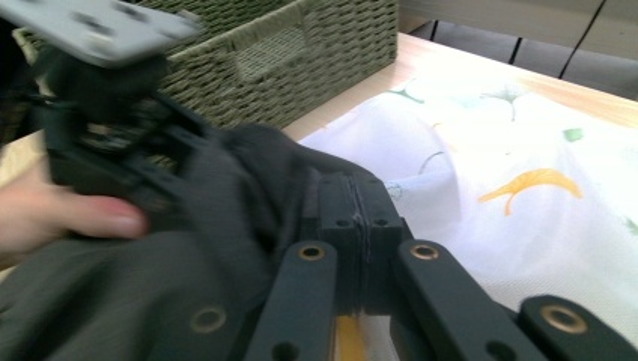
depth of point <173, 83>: 11 inches.
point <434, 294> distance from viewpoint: 2 inches.
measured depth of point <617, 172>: 10 inches.
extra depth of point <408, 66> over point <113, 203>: 11 inches.
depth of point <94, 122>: 6 inches.
